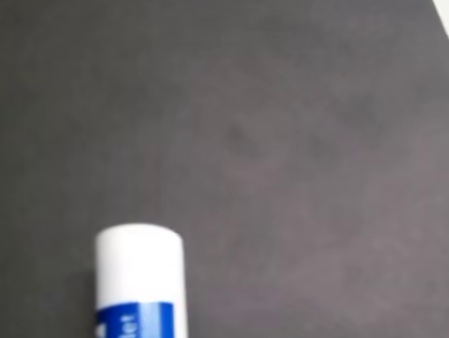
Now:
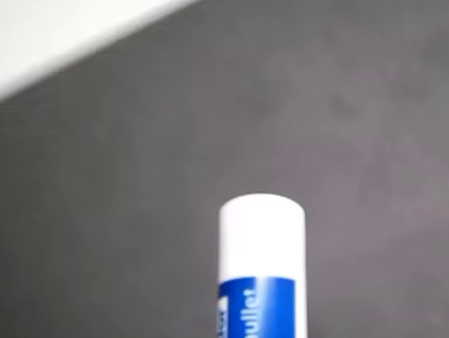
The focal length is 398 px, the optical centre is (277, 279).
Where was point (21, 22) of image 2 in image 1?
out of view
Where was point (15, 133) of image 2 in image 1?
out of view
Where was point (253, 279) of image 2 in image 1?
moved
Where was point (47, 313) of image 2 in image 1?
out of view
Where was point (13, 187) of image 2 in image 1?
out of view
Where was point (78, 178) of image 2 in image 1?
out of view
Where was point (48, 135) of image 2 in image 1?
out of view
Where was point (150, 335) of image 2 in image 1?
out of view
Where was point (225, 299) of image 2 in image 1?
on the gripper
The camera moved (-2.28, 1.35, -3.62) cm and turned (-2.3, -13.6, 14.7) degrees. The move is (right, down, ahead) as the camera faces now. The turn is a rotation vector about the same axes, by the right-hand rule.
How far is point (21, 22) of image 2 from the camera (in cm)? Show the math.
Match in image 1: out of view, so can't triangulate
Depth ≈ 17.0 cm
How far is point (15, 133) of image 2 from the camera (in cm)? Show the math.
Match in image 1: out of view, so can't triangulate
Depth ≈ 15.9 cm
